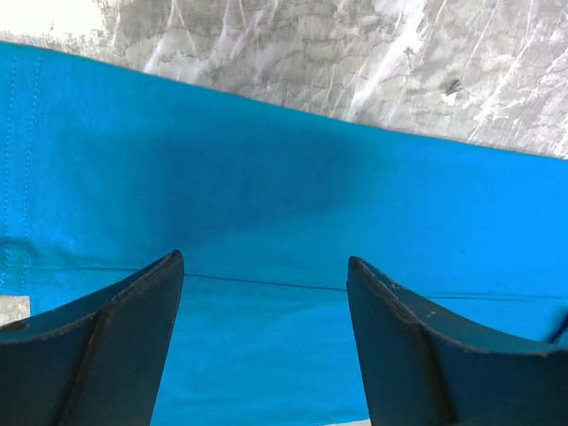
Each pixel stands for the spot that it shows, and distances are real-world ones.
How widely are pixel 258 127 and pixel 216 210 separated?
0.043m

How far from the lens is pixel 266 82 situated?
0.158 m

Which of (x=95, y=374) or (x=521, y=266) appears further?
(x=521, y=266)

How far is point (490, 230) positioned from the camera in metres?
0.236

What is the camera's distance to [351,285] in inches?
5.60

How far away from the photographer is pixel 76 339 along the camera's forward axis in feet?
0.236

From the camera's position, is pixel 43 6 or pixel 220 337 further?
pixel 220 337

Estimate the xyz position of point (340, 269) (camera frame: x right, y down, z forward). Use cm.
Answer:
(3.2, 3.2, 21.1)

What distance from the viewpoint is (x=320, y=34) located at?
0.157m

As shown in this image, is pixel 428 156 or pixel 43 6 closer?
pixel 43 6

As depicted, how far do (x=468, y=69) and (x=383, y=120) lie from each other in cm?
5.1

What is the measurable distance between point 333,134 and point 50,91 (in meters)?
0.119

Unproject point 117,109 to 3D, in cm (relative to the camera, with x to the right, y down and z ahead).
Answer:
(-6.6, -4.1, 14.3)

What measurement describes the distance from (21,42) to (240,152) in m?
0.088

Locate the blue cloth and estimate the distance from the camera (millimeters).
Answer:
(262, 180), 174 millimeters

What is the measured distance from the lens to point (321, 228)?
0.643 ft

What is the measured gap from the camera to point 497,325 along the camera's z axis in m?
0.281

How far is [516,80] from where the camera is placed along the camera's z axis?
0.649ft
